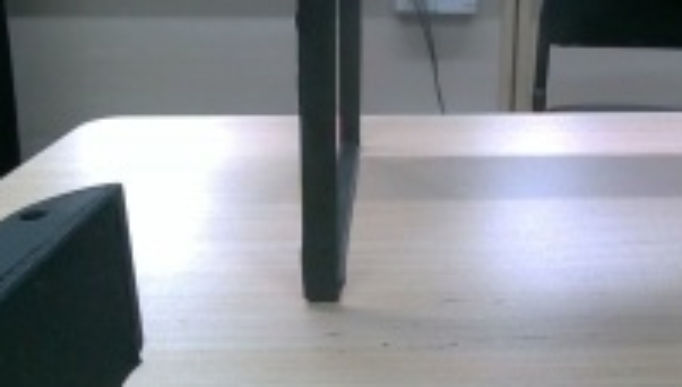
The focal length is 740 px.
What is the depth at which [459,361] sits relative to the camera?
229 mm

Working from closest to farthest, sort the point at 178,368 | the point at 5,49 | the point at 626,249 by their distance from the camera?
the point at 178,368, the point at 626,249, the point at 5,49

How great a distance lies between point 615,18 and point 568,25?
66 millimetres

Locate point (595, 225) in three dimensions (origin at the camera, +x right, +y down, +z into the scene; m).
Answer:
(0.116, 0.015, 0.328)

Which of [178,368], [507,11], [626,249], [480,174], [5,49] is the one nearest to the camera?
[178,368]

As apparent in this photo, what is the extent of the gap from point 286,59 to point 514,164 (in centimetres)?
111.0

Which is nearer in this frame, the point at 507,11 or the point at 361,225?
the point at 361,225

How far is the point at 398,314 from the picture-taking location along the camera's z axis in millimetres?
259

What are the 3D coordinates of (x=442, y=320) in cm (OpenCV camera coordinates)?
(3.5, 4.3, 25.2)

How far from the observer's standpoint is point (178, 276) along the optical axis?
292 mm

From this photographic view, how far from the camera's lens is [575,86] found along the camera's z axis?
4.602 feet

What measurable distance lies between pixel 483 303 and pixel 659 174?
18.2 cm

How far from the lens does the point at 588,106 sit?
1.370 metres

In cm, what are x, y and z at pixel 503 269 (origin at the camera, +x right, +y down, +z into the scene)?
(6.5, 3.0, 28.8)

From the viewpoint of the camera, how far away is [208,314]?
0.264m

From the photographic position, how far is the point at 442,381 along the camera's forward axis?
0.219 metres

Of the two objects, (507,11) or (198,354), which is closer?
(198,354)

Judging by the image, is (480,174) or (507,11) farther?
(507,11)

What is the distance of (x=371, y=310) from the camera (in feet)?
0.857

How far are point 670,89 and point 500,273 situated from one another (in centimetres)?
127.3

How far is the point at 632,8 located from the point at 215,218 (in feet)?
2.685

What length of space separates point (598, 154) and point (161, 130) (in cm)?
27.9

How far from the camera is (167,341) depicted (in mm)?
247
